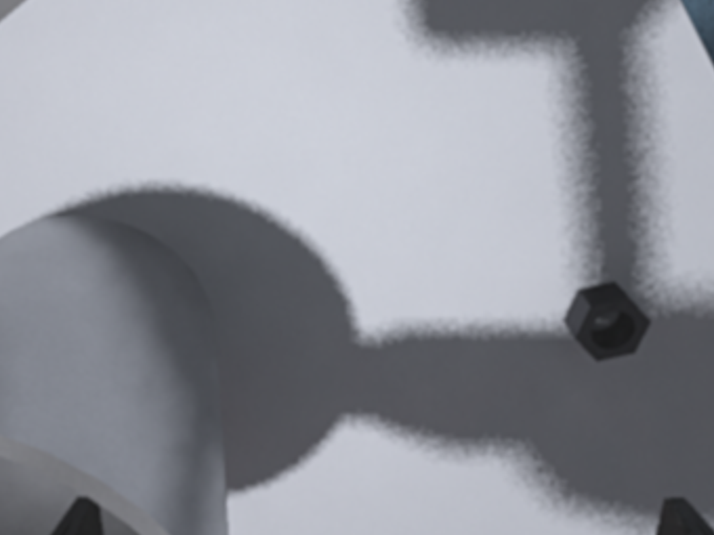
planar fingertip move to the nut at [616, 332] (centimeters; positive means left and up): [-6.3, +0.0]
L/R offset from the gripper to the surface at [30, 55] (centimeters; use signs: + is left): +7.1
the surface at [553, 422] from gripper fingertips (centimeters): 8.7
the surface at [30, 55] vertical alignment error from the tool axis, hand camera (centimeters; positive means up): +6.9
